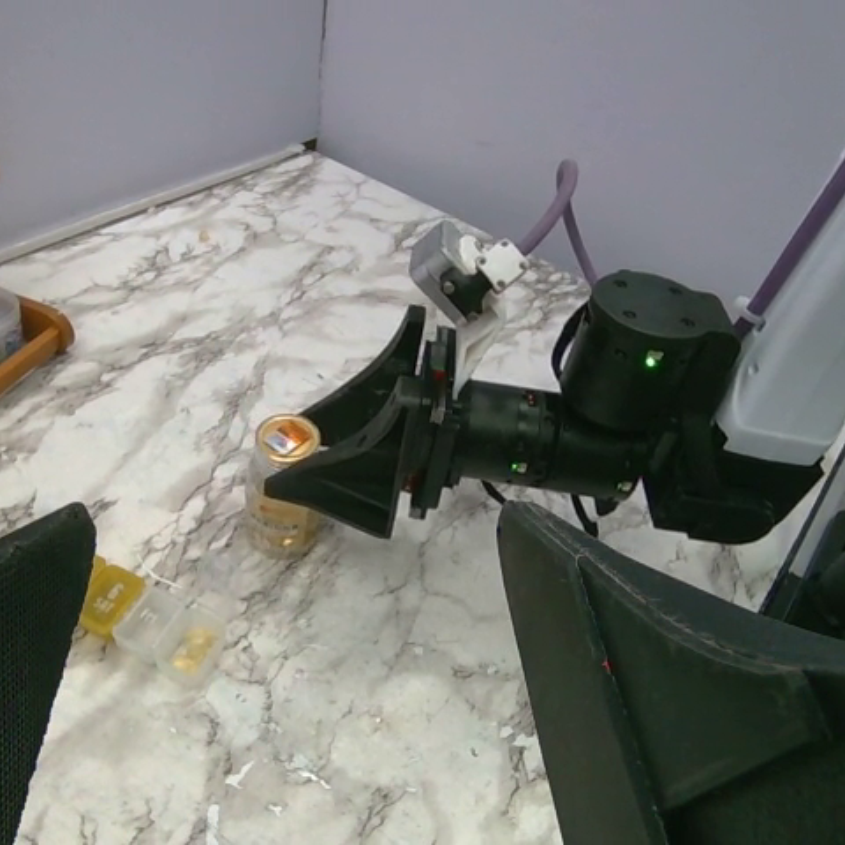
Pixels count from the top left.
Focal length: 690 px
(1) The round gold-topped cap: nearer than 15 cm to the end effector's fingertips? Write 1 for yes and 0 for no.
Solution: 0
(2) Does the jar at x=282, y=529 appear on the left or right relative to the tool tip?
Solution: left
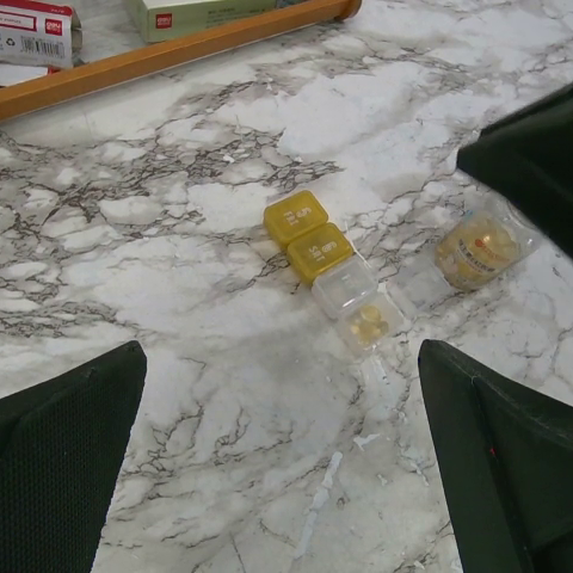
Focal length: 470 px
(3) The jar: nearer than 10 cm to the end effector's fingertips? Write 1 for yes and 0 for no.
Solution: 0
